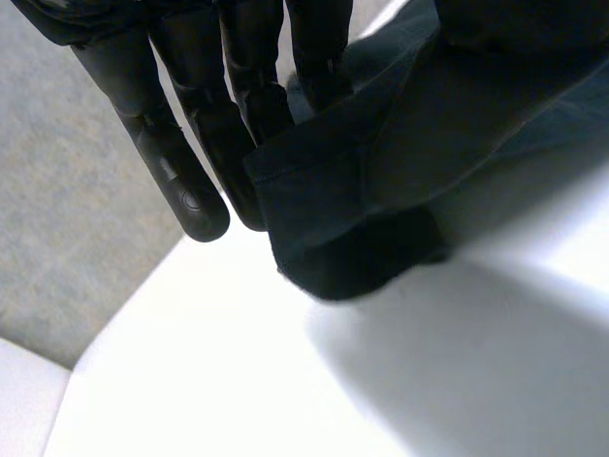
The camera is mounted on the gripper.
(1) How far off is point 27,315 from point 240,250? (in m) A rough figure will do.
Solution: ~0.40 m
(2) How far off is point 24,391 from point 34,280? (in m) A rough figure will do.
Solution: ~0.16 m
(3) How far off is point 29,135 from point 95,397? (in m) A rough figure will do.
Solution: ~0.39 m
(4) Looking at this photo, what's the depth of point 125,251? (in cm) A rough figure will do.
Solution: Somewhere near 64 cm.
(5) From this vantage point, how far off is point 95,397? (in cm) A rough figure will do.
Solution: Roughly 51 cm.
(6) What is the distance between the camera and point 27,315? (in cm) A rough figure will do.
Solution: It's about 61 cm away.
